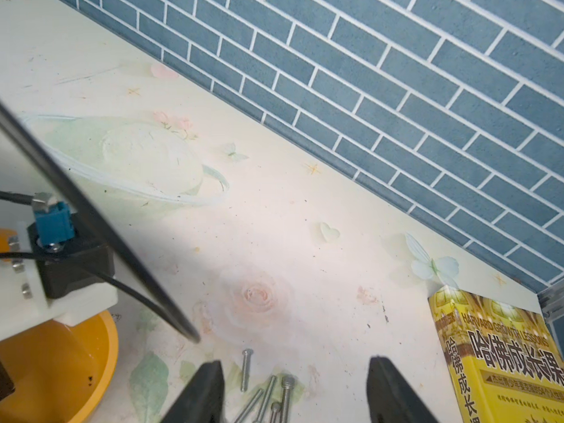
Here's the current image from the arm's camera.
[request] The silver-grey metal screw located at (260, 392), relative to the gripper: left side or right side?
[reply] Left
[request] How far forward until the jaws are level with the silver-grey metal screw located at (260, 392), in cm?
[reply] 11.9 cm
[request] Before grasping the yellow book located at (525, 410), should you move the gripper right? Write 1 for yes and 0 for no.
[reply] 1
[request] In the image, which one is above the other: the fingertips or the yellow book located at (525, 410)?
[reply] The fingertips
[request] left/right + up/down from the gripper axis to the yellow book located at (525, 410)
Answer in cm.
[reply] Right 26.4 cm, down 26.1 cm
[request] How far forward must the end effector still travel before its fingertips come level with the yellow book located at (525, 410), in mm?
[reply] 144 mm
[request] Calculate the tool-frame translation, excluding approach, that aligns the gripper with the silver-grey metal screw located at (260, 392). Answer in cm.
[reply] Left 2.7 cm, down 19.5 cm
